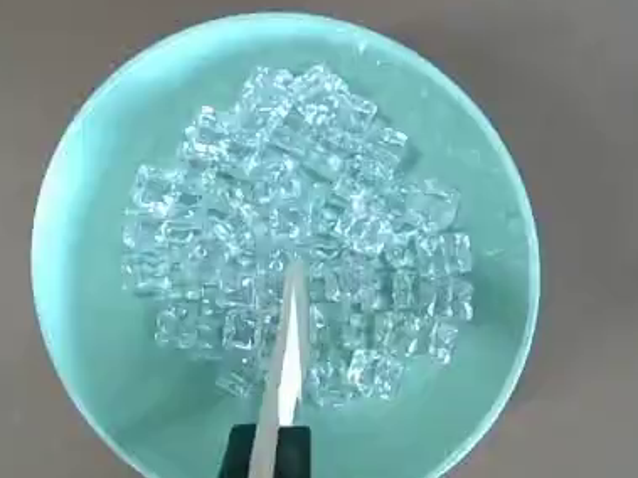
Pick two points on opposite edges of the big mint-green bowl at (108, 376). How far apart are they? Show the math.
Physical span ~ 19.7 cm
Edges: (32, 238), (539, 277)
Span in the image = sqrt((539 - 32)**2 + (277 - 238)**2) = 508 px
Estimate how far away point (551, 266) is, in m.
0.328
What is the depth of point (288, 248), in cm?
30.8
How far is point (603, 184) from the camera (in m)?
0.319
